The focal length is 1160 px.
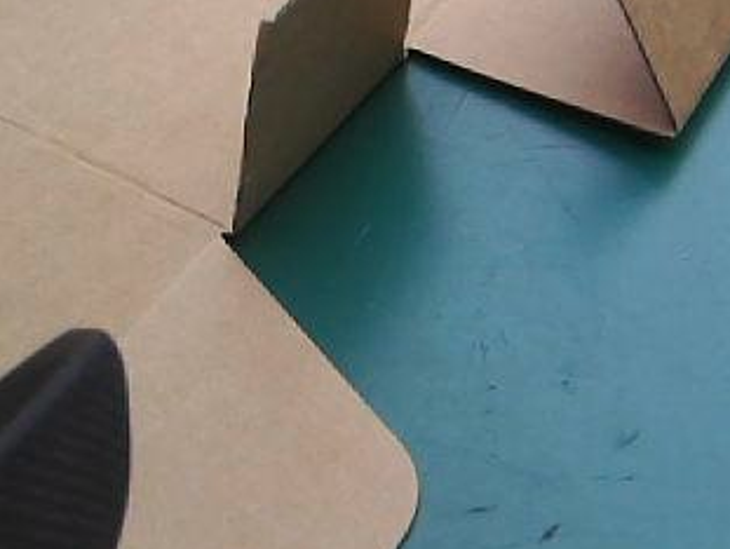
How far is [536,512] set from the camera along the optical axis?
0.303m

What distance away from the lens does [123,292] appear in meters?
0.354

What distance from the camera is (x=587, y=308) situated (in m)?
0.336

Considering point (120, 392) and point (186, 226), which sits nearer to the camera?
point (120, 392)

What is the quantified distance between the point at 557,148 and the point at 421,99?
0.166 ft

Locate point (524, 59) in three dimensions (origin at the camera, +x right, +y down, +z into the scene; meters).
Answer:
(0.055, -0.074, 0.395)

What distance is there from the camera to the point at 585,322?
0.333 metres

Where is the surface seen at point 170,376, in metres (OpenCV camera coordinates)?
(-0.054, 0.028, 0.336)

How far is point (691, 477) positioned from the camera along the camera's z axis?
305mm

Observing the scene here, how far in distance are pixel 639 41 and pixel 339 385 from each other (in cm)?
13.5

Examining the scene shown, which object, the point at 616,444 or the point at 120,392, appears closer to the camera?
the point at 120,392

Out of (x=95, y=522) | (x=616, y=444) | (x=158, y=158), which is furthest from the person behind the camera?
(x=158, y=158)

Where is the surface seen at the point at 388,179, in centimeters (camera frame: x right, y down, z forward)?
(0.7, -3.0, 37.0)

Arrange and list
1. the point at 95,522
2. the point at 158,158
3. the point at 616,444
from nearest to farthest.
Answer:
the point at 95,522 → the point at 616,444 → the point at 158,158

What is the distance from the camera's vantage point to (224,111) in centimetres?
39.3

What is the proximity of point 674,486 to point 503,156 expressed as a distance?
119 mm

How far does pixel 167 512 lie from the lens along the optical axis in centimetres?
31.3

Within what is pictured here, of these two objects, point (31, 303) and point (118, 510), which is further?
point (31, 303)

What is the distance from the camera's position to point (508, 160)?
0.370 meters

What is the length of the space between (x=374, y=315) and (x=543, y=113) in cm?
9.4

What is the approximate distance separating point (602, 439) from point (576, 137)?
0.350ft

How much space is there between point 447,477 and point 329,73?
4.88 inches

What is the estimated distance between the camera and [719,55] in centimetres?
37.4
